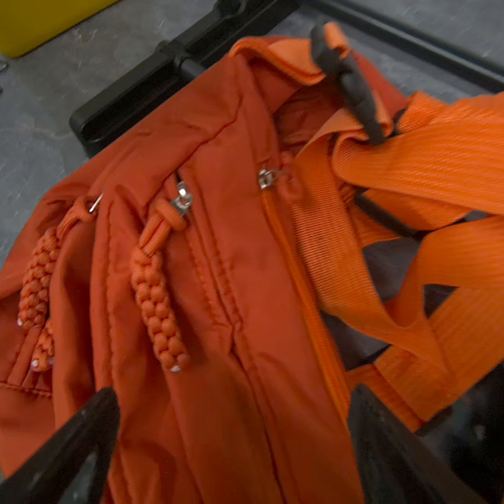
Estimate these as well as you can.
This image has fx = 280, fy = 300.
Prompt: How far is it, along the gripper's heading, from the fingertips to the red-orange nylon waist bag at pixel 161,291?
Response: 0.041 meters

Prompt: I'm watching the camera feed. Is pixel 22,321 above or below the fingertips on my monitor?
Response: Above

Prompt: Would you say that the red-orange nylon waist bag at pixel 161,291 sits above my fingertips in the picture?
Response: Yep

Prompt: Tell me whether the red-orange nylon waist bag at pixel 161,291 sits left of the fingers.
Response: Yep

